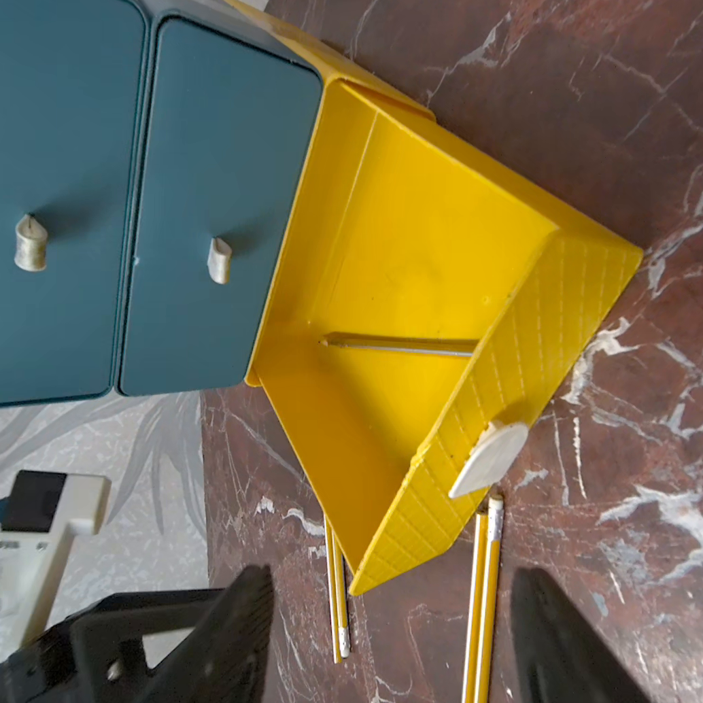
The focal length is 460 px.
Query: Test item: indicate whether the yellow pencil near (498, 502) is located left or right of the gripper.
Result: Going by the photo, right.
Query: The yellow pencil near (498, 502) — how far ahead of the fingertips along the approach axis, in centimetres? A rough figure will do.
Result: About 11 centimetres.
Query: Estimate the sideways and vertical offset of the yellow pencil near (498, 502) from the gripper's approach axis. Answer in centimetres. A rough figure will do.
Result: Shift 5 centimetres right and 9 centimetres down.
